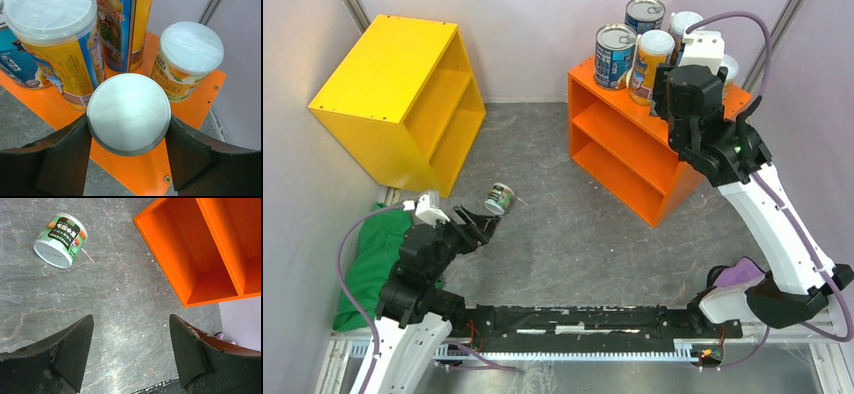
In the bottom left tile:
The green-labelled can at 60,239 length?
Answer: About 3.7 inches.
